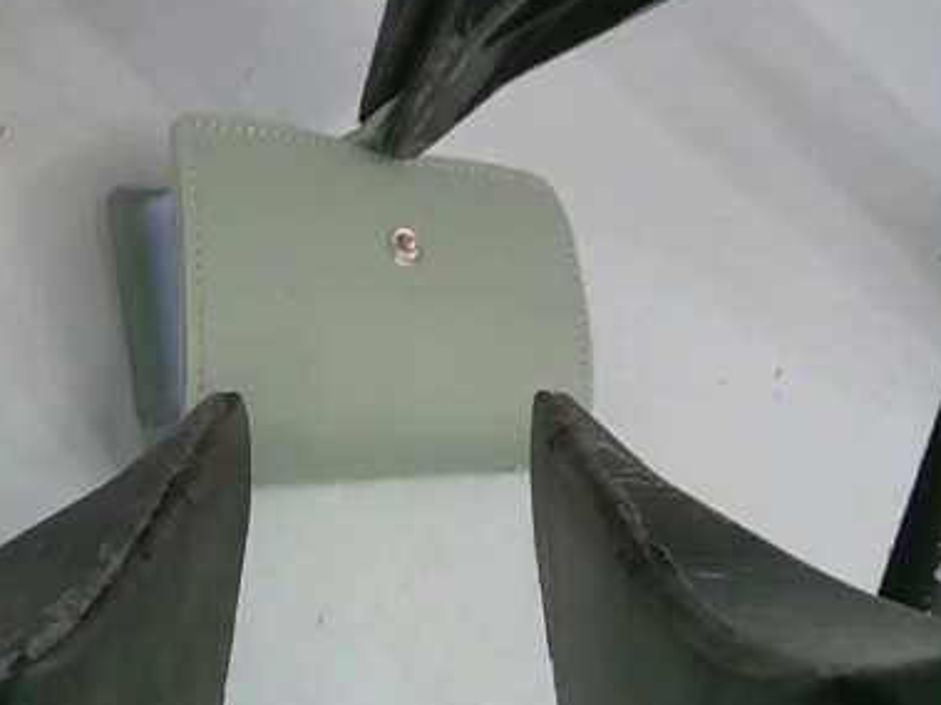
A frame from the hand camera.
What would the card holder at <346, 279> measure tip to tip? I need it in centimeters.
10.9
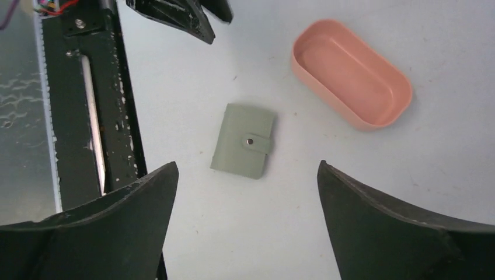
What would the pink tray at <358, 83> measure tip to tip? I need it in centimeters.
19.2
